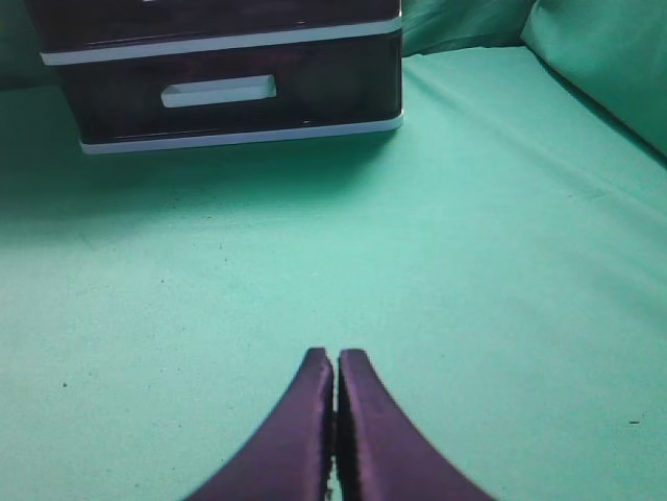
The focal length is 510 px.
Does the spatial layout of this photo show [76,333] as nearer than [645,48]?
Yes

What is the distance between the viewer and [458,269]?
33.4cm

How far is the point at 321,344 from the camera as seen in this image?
297mm

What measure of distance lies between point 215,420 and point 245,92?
0.29 metres

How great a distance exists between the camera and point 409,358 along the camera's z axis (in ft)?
0.93

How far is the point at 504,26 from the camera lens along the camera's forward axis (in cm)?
63.3

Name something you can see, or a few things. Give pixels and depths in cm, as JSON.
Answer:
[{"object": "cabinet", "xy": [239, 130], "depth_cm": 49.8}]

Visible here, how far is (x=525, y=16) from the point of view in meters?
0.62

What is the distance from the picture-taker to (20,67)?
0.71m

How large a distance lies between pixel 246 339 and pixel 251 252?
82 mm

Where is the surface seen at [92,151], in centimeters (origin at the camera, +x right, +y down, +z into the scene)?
(-24.6, -8.0, 52.0)

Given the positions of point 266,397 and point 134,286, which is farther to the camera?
point 134,286

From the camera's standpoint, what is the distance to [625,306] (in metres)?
0.30

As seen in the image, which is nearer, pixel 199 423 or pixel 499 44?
pixel 199 423

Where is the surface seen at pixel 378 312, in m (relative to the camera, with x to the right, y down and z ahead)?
(0.026, 0.049, 0.312)

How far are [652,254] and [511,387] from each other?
5.67 inches

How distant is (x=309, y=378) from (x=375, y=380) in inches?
0.51

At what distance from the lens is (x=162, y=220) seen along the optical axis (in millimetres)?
415
